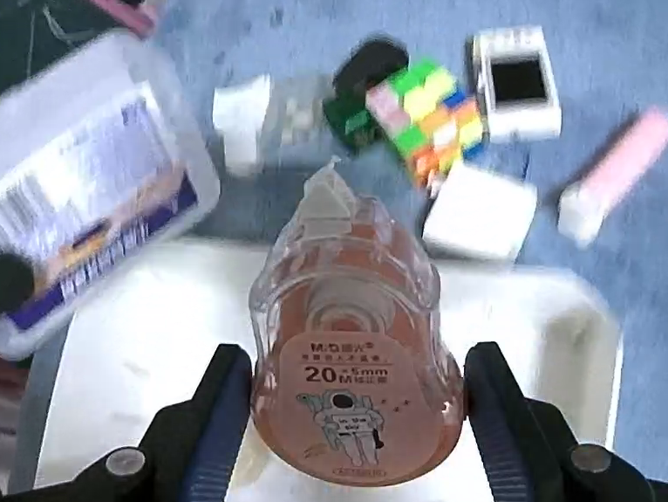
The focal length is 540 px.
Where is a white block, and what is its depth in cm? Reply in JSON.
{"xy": [479, 216], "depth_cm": 31.5}
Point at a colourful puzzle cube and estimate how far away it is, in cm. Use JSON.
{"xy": [426, 116], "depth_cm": 32.7}
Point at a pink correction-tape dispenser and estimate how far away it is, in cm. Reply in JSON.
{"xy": [357, 343], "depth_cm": 9.6}
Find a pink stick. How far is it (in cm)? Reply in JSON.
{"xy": [623, 160], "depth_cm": 30.7}
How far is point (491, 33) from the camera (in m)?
0.401
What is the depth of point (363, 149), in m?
0.385
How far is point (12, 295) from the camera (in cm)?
11.4
